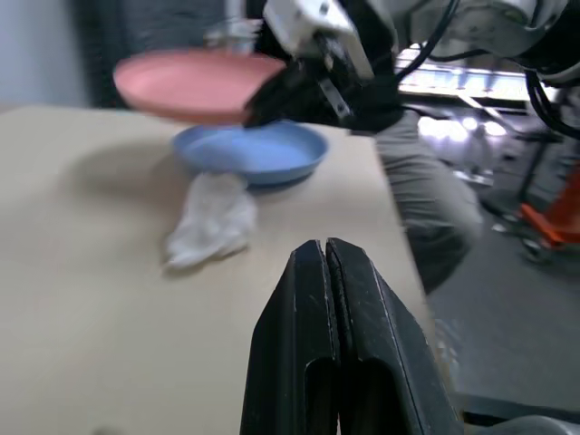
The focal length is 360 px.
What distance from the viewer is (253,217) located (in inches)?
11.37

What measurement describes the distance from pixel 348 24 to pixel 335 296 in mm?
244

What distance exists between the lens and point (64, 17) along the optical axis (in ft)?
2.870

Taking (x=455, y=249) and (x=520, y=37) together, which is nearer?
(x=520, y=37)

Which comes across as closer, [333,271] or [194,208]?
[333,271]

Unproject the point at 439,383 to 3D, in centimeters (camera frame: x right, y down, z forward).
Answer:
(2.4, 2.7, 5.8)

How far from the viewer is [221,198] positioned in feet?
0.935

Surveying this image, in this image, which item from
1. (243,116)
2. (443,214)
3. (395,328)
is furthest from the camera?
(443,214)

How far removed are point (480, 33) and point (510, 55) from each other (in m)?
0.032

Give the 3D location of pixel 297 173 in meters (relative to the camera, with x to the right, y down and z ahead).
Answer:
(0.007, -0.050, 0.387)

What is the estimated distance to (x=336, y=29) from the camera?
24.6cm

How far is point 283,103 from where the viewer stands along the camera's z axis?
29.4 cm

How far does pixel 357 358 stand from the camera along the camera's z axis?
5.8cm

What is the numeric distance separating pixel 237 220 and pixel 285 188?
115 millimetres

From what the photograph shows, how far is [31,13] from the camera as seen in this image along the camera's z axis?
80.0 centimetres

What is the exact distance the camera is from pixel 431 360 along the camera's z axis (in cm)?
6.2

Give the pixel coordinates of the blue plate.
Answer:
(251, 154)

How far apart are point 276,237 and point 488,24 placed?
24.0 centimetres
